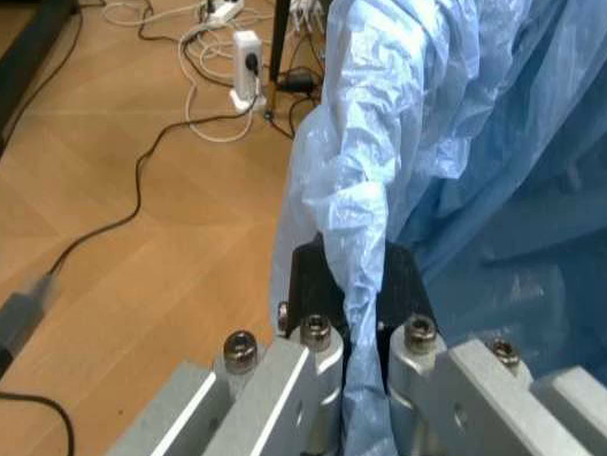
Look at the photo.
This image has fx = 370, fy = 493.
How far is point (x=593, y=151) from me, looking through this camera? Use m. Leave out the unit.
0.167
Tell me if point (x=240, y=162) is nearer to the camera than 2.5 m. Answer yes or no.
yes
